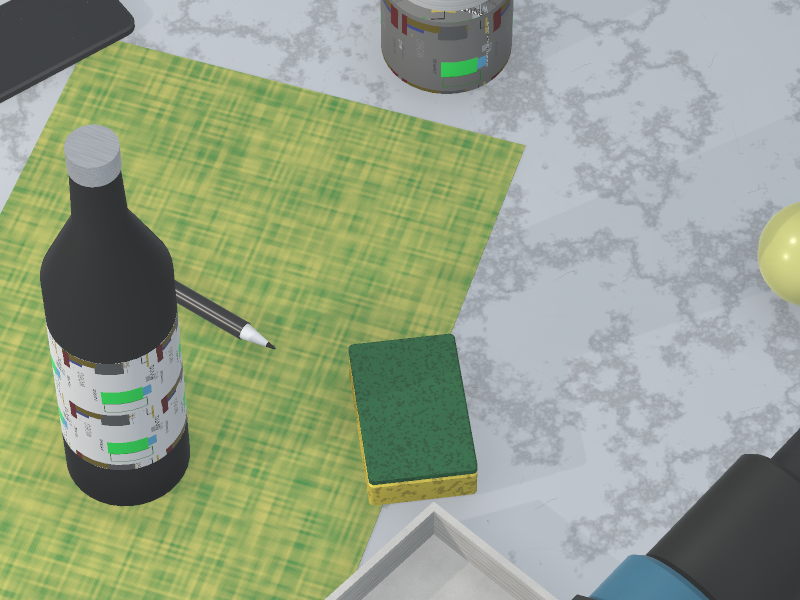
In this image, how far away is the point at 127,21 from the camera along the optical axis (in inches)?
89.89

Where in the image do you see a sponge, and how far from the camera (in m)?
[412, 419], 2.067 m

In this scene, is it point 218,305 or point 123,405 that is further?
point 218,305

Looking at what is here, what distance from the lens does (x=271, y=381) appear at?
2.119 meters

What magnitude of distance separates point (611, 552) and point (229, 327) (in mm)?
283

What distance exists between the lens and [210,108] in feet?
7.377

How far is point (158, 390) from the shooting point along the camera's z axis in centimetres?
198.4

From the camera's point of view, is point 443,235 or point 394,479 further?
point 443,235

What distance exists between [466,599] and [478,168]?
328 millimetres

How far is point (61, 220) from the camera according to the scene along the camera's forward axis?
7.197 ft

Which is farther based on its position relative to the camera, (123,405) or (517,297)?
(517,297)

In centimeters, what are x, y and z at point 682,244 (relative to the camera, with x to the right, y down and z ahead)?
(18.1, -3.6, 218.3)

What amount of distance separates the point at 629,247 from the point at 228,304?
0.850ft

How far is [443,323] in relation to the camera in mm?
2145

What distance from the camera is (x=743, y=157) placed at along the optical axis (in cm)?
222.5

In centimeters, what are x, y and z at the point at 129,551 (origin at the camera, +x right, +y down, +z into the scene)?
(-16.2, 15.1, 204.6)

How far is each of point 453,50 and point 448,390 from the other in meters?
0.255

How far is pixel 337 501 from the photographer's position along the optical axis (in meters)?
2.067

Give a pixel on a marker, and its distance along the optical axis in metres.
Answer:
[218, 315], 2.135 metres
